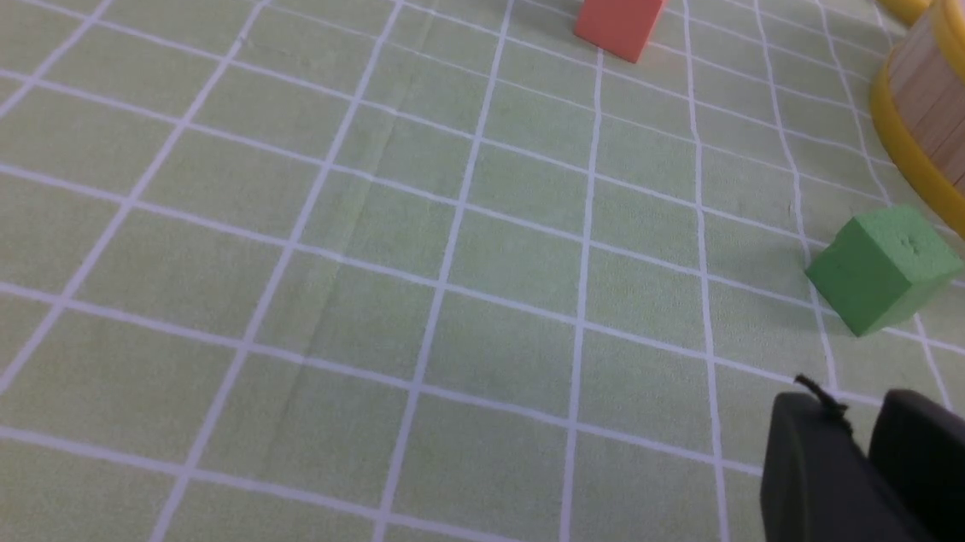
(1) What's the camera depth reading for the green cube near (886,265)? A rough figure will do. Reply in plain English.
Solution: Estimated at 11 inches.
(2) How wide does the green cube near (886,265) measure? A rough figure will do. Reply in plain English.
Solution: That'd be about 2 inches.
